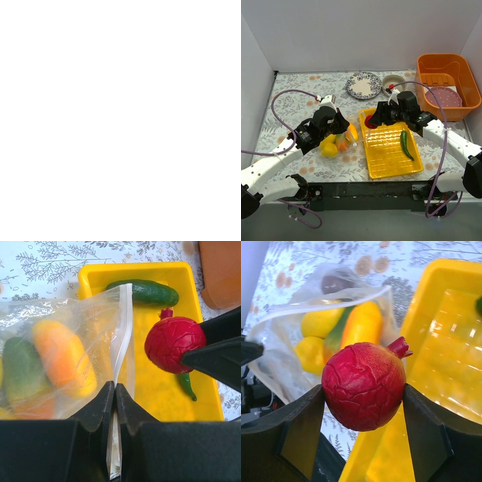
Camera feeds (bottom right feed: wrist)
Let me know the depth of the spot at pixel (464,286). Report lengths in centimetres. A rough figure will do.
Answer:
It's about 24 centimetres away.
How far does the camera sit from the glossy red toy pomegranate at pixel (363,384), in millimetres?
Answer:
Roughly 123 millimetres from the viewpoint.
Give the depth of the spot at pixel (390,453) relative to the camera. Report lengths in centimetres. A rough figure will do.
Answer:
Around 32 centimetres.
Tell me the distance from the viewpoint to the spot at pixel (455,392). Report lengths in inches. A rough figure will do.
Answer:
10 inches or so.
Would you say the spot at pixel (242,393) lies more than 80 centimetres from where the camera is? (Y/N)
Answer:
N
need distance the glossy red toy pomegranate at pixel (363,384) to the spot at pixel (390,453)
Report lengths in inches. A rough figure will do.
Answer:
10 inches or so.
